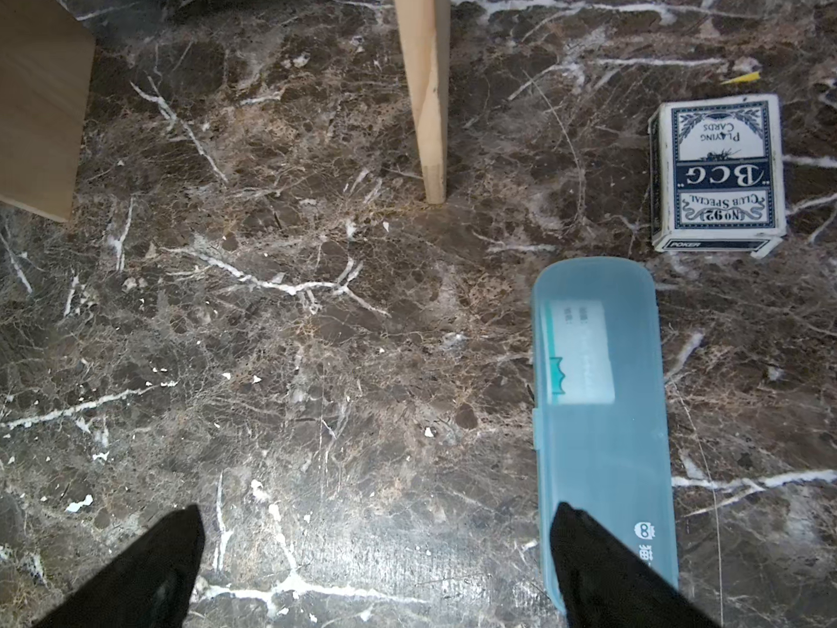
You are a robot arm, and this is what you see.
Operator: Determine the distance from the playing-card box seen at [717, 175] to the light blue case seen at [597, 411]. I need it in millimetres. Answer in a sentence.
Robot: distance from the playing-card box seen at [717, 175] to the light blue case seen at [597, 411] is roughly 165 mm
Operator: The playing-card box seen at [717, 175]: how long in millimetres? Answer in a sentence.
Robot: The longest measurement of the playing-card box seen at [717, 175] is around 95 mm.
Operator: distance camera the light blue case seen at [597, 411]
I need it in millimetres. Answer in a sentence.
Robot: From the lens, the light blue case seen at [597, 411] is about 234 mm away.
